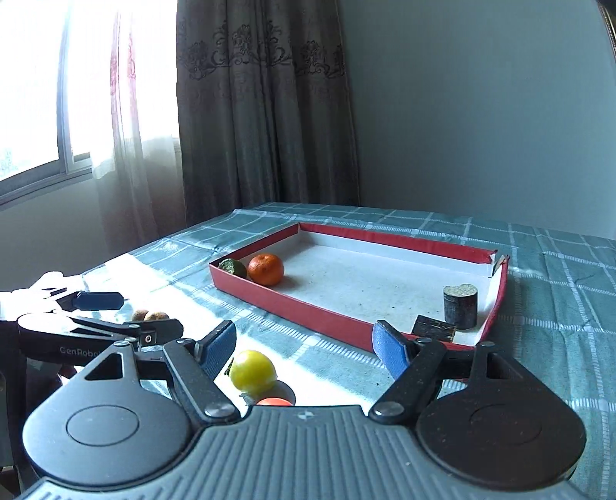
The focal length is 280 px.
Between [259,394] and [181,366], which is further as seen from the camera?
[259,394]

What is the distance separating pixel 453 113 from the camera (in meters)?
0.920

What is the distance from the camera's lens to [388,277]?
0.342 metres

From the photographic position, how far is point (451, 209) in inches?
42.48

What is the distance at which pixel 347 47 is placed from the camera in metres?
1.144

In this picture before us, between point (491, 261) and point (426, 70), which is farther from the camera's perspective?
point (426, 70)

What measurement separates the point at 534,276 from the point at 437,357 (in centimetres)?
33.1

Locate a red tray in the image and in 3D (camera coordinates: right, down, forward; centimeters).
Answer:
(285, 302), at (-1.8, 4.4, 27.1)

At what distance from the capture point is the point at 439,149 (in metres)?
1.026

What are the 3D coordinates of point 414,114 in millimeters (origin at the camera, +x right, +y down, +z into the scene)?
(468, -601, 1050)

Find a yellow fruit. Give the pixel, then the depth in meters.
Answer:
(253,372), 0.189 meters

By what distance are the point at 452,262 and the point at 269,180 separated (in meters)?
0.852

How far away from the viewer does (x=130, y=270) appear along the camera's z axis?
0.451 metres

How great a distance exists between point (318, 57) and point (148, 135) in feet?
2.696

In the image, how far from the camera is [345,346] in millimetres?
241

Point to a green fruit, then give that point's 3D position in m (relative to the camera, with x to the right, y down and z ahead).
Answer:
(233, 267), at (-0.087, 0.014, 0.347)

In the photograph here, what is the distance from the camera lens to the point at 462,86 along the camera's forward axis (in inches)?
33.18

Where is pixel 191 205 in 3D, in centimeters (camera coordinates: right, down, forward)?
(-38.5, -17.3, 92.5)

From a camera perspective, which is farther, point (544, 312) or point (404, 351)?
point (544, 312)

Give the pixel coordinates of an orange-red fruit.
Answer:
[273, 402]

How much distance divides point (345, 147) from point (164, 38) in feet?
3.162
